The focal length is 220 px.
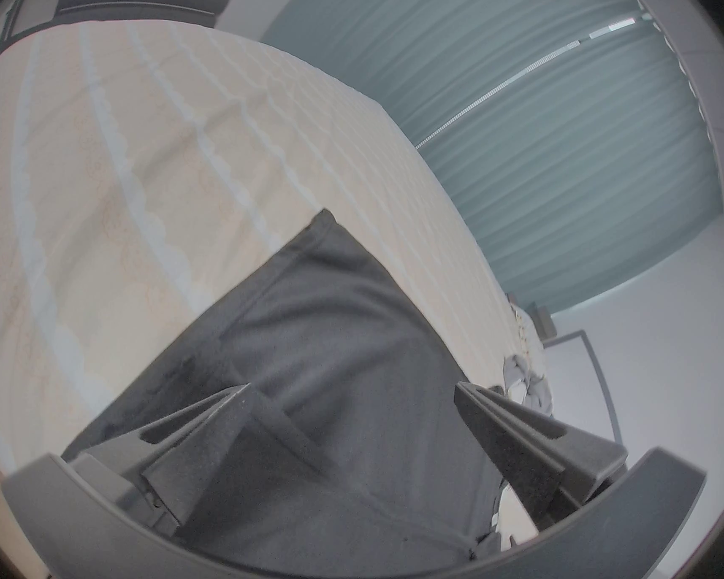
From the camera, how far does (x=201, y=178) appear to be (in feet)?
0.429

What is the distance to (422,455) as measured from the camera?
19.0 centimetres

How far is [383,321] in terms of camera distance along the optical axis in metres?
0.218

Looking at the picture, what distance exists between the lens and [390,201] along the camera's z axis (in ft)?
1.240

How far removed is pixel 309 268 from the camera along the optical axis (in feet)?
0.568

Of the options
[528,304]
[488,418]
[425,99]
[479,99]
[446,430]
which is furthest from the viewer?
[528,304]

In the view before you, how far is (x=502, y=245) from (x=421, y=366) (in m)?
1.640

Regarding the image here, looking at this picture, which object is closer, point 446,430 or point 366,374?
point 366,374

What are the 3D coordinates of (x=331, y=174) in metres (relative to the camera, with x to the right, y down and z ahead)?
(-0.040, -0.154, 0.268)

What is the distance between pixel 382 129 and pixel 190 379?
0.818 metres

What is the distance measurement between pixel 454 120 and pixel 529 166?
58.6 centimetres

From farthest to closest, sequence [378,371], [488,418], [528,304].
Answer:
[528,304], [378,371], [488,418]

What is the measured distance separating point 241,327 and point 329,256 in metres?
0.099

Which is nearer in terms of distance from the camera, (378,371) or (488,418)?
(488,418)

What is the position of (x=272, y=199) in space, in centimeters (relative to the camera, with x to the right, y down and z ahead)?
(-8.1, -8.1, 17.9)

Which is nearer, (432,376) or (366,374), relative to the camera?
(366,374)

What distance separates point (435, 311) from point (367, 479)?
254mm

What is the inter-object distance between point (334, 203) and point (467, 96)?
154.6 centimetres

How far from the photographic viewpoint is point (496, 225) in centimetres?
141.7

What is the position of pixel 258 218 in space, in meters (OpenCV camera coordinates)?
(-0.084, -0.057, 0.160)

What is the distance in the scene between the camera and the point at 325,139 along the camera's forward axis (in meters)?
0.300

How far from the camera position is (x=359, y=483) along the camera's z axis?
13.1 centimetres

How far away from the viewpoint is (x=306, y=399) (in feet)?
0.428
